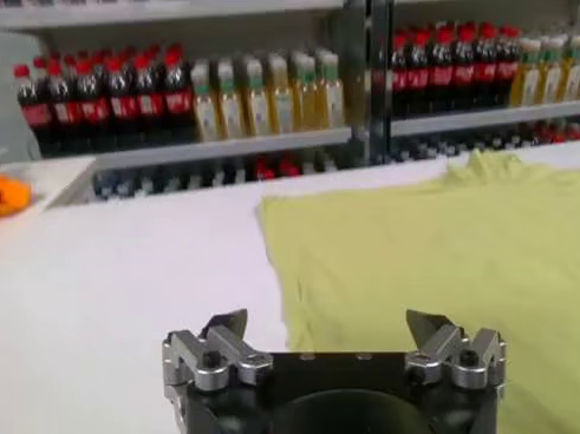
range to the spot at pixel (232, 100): 105.9 cm
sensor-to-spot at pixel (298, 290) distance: 38.1 cm
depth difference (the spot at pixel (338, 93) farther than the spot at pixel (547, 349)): 80.4 cm
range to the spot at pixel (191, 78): 103.1 cm
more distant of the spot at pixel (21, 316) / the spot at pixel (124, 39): the spot at pixel (124, 39)
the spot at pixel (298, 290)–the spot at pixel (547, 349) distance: 21.3 cm
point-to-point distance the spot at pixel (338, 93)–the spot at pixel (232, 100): 29.5 cm
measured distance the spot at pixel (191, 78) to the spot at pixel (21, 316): 79.6 cm
